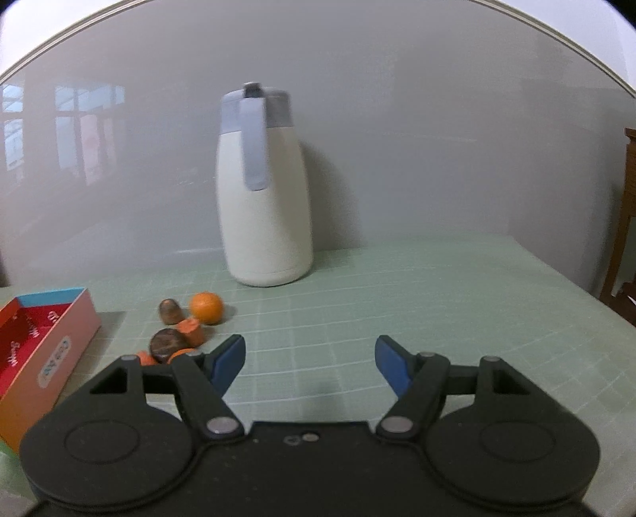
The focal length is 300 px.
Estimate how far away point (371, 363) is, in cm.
26.4
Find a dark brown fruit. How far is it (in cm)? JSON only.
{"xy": [166, 341], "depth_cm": 26.5}
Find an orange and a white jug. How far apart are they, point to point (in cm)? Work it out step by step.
Orange: at (206, 306), depth ~ 32.0 cm
White jug: at (261, 176), depth ~ 30.2 cm
Offset across the image ~ 15.5 cm
Depth offset = 32.0 - 30.2 = 1.8 cm
Straight-line distance = sqrt(offset across the image**2 + depth offset**2) = sqrt(15.5**2 + 1.8**2) = 15.6 cm
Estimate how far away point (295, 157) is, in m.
0.37
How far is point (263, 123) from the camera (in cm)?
29.0
